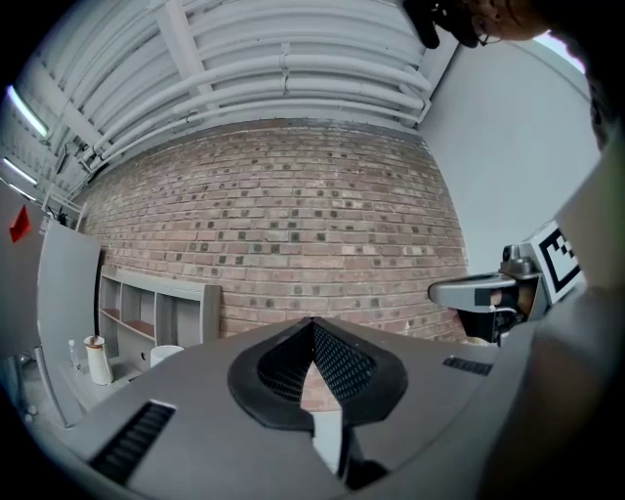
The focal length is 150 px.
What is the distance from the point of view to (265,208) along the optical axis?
68.4 cm

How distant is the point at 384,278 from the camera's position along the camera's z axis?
2.025 feet

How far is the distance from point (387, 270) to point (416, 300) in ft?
0.699

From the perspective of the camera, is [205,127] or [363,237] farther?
[205,127]

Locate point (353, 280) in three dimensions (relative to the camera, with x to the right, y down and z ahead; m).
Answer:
(0.181, 0.137, 0.612)

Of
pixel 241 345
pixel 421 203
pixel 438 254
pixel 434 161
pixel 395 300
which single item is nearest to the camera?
pixel 241 345

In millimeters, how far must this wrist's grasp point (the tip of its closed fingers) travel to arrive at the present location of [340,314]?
527

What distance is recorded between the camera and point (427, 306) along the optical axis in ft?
1.928

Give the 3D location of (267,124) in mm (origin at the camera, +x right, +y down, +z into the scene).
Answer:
(-321, -918, 874)

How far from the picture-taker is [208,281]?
1.927 ft

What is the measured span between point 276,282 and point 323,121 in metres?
1.159

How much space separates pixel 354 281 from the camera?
611 mm

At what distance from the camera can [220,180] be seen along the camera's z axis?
726 mm

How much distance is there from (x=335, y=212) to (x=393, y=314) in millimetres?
544

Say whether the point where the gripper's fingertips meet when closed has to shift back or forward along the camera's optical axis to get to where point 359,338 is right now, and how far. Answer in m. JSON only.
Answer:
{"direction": "back", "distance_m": 0.042}

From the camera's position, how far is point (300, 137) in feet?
2.738

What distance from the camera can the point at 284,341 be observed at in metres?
0.069

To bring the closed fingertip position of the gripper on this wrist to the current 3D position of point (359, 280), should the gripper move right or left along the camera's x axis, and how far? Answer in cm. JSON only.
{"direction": "right", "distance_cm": 20.4}

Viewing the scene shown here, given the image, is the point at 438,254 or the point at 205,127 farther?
the point at 205,127

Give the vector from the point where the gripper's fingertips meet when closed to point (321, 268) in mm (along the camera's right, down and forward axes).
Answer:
(39, 29, 512)

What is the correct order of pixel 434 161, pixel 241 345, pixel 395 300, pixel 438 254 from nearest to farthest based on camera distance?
pixel 241 345 < pixel 395 300 < pixel 438 254 < pixel 434 161

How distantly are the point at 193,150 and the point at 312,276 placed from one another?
1228 mm

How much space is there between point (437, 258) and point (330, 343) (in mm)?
887

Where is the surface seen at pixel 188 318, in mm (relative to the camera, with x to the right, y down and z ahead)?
(-555, 320, 524)

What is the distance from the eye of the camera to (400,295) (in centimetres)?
60.0

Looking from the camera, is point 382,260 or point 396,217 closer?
point 382,260

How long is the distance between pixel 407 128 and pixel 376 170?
803mm
